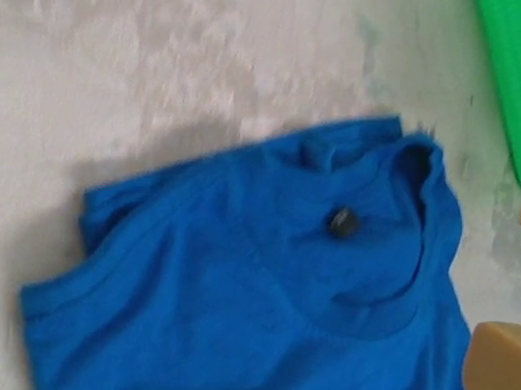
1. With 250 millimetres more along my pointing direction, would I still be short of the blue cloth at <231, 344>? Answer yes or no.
No.
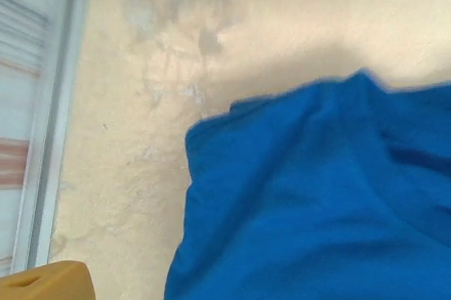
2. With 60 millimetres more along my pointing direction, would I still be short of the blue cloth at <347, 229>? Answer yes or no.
Yes.
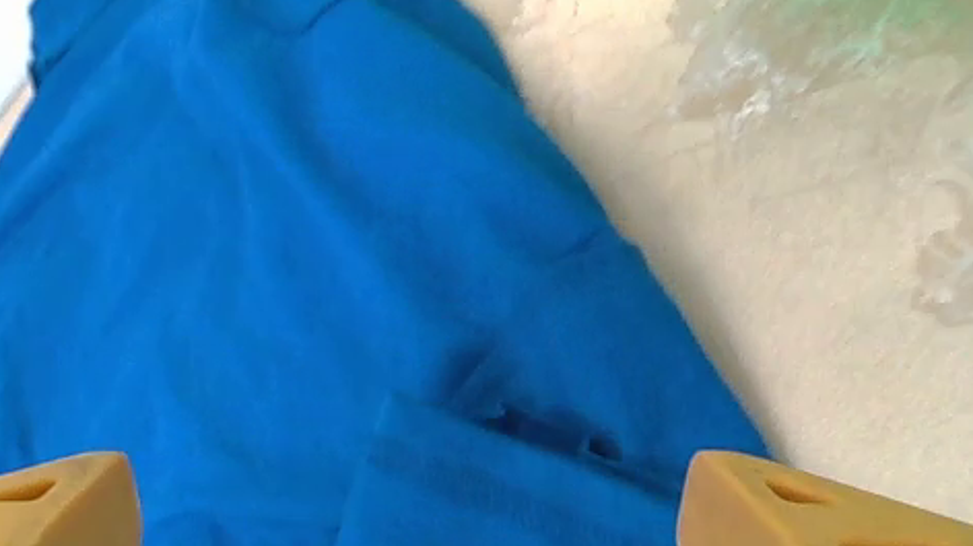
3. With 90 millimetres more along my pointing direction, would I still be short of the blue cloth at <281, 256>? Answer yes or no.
Yes.
